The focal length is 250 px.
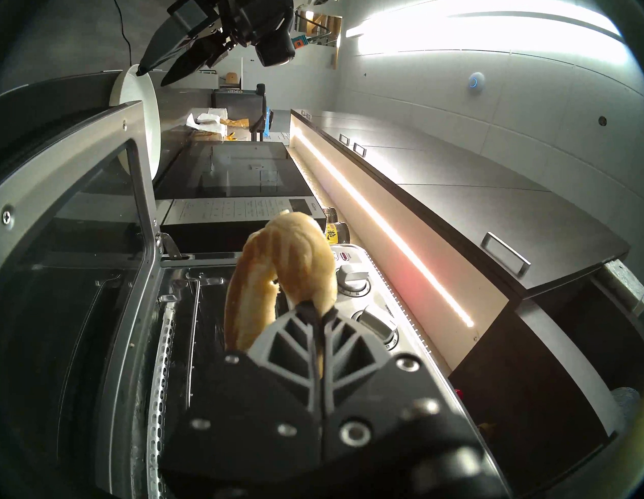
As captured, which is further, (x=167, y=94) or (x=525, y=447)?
(x=167, y=94)

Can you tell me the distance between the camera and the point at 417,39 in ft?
8.065

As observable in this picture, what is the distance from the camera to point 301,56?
432.8 cm

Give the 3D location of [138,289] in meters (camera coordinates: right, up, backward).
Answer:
(-0.186, -0.042, -0.231)

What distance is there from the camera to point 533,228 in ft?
1.947

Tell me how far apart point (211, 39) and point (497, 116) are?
7.803 ft

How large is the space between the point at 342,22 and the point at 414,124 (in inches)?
131.68

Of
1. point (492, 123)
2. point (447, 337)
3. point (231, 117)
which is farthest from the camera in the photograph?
point (492, 123)

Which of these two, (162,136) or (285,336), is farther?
(162,136)

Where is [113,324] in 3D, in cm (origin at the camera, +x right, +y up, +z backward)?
(-20.0, -7.4, -20.9)

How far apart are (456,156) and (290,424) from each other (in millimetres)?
1432

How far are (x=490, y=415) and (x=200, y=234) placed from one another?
64.9 cm

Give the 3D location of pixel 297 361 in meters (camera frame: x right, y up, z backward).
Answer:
(-0.008, -0.038, -0.082)

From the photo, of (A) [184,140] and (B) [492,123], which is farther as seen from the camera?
(B) [492,123]

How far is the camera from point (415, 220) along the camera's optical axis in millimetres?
672

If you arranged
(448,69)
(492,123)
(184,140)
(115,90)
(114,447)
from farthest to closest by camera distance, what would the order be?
(448,69), (492,123), (184,140), (115,90), (114,447)

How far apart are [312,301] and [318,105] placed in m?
5.497

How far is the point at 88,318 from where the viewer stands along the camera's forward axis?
0.214 meters

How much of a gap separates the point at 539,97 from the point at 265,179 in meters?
2.134

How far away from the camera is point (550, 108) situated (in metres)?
1.351

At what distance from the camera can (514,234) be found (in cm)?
54.6

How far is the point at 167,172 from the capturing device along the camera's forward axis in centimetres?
48.4

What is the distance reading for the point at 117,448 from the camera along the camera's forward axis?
128mm
